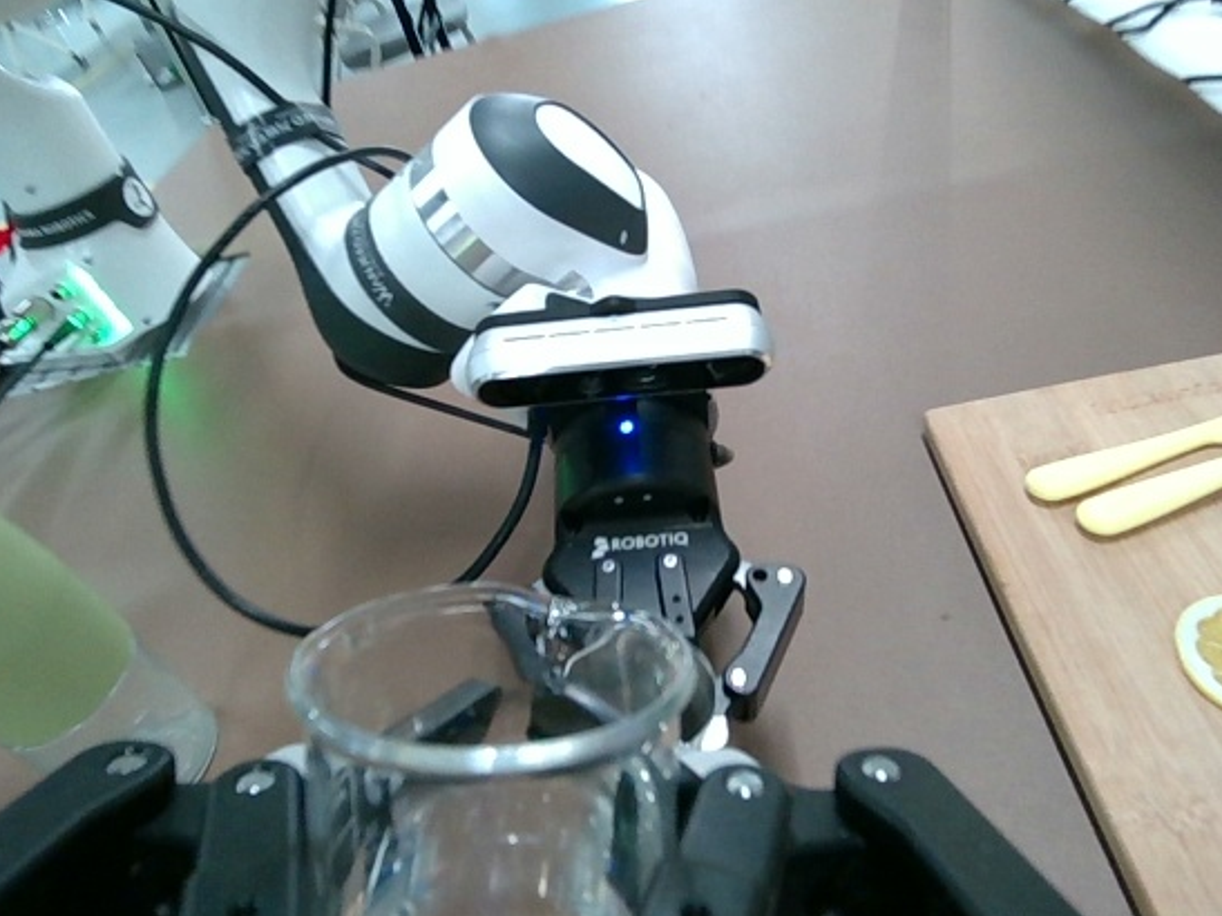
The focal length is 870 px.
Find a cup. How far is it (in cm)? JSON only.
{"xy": [418, 836], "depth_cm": 10.4}
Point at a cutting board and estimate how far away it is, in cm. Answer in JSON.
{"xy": [1189, 785], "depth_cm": 32.1}
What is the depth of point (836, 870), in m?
0.10
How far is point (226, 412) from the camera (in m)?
0.73
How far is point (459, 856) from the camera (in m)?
0.11
